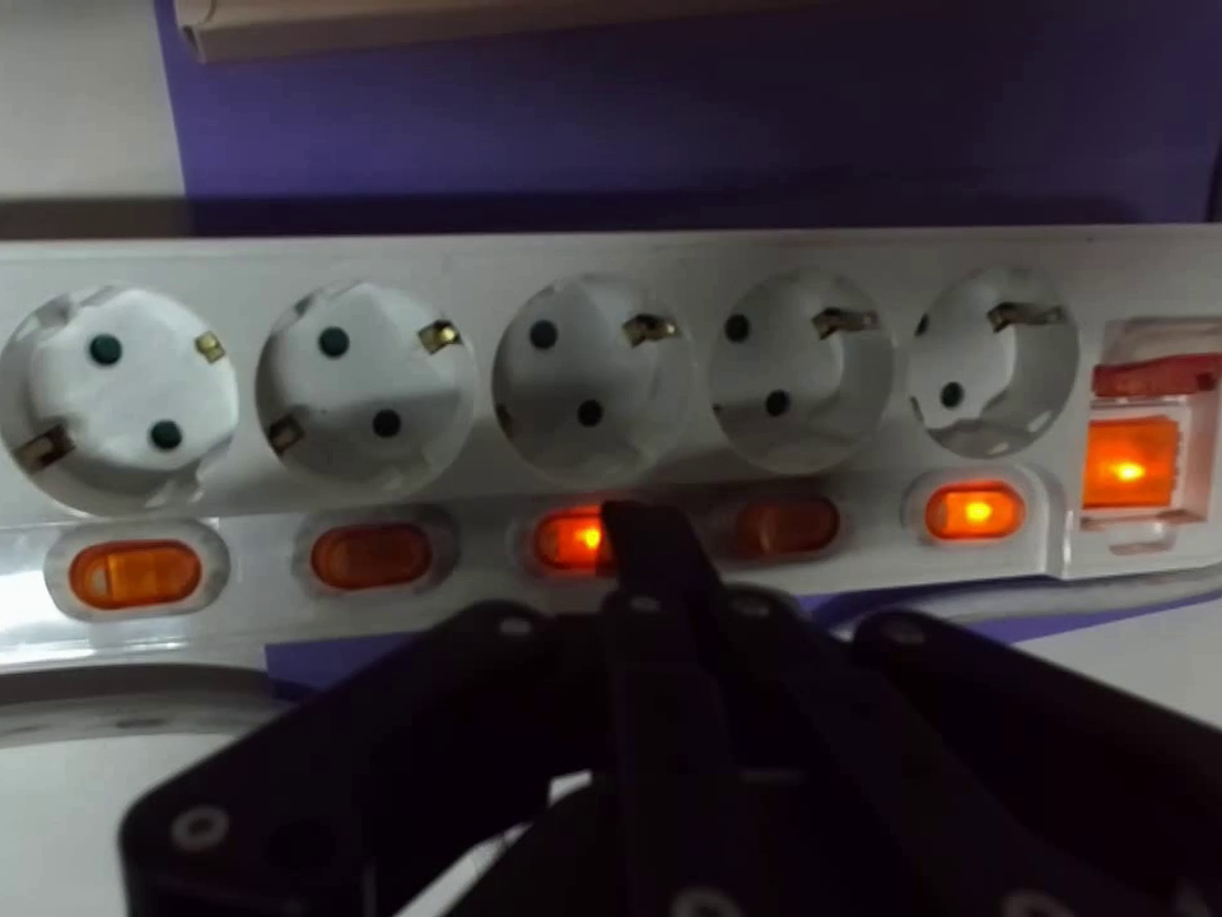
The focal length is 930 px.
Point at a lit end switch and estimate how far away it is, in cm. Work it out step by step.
Location: (1129, 465)
Endpoints: (1130, 419), (1130, 510)
Apparent size = 510 - 419 = 91 px
Real size ≈ 2.0 cm
Depth = focal length × real size / apparent size = 930 × 2.0 / 91 = 20.4 cm
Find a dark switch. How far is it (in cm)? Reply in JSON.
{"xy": [371, 555], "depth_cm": 17.3}
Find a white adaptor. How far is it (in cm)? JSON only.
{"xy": [483, 501], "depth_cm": 17.6}
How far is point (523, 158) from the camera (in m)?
0.204
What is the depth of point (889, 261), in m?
0.181
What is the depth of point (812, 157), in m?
0.217
